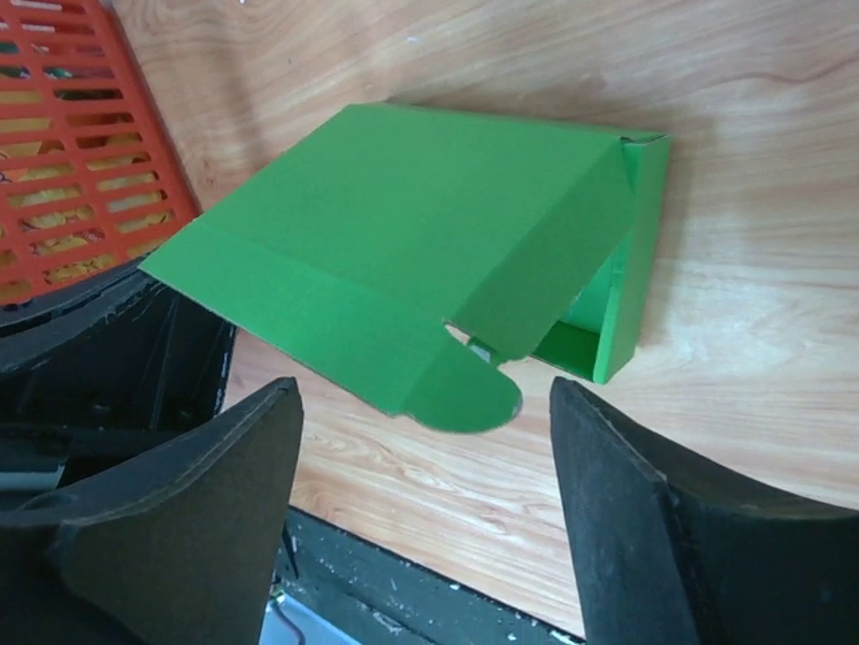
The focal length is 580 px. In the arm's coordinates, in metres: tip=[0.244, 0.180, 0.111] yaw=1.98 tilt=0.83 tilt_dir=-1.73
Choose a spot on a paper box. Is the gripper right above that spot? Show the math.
Paper box: pixel (436, 218)
Going straight down, the gripper lands at: (585, 281)
Gap right in the picture: about -0.011 m
Gap up in the picture: about 0.037 m
Picture right, in the arm's axes = (cos(yaw), sin(yaw)) = (cos(1.98), sin(1.98)) = (-0.398, 0.917)
Picture up, in the arm's axes = (-sin(yaw), cos(yaw)) = (-0.917, -0.398)
Move = gap right * picture right + gap up * picture up = -0.011 * (-0.398, 0.917) + 0.037 * (-0.917, -0.398) = (-0.030, -0.025) m
Target = tip + move = (0.244, 0.180) + (-0.030, -0.025) = (0.214, 0.155) m
Distance to move = sqrt((-0.030)^2 + (-0.025)^2) = 0.039 m
Lined up (within 0.02 m)? 0.039 >= 0.02, so no
